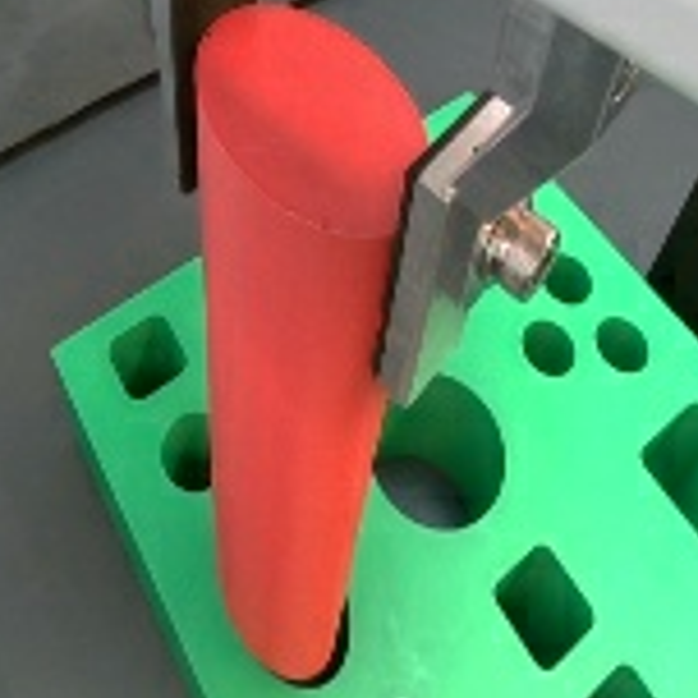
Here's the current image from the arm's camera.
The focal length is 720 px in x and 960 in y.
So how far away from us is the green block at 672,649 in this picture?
~25.3 cm
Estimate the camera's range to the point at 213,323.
~15.2 cm
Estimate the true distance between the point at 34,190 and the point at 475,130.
~32.8 cm
